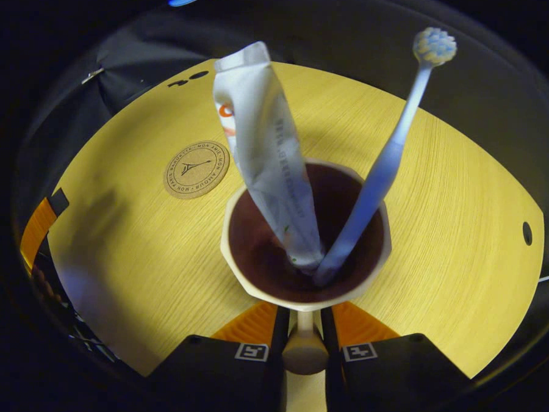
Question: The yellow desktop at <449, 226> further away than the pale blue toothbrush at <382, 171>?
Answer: Yep

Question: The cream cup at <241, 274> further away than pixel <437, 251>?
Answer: Nope

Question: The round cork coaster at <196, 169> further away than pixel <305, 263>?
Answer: Yep

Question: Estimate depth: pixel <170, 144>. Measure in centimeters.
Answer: Roughly 26.8 cm

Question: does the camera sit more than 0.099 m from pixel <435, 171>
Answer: Yep

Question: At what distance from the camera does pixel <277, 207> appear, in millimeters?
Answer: Roughly 78 mm

